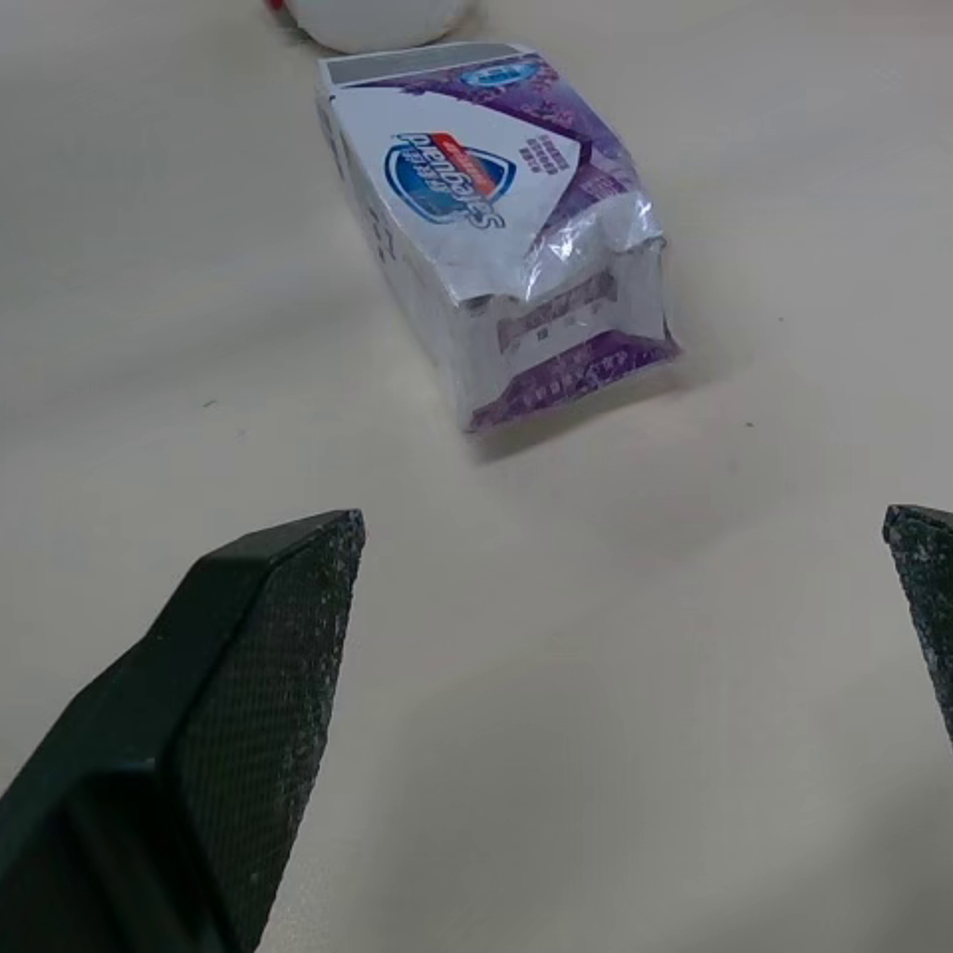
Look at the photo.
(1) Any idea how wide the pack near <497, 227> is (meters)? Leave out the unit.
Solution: 0.062
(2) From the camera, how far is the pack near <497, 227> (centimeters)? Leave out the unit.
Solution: 15.9
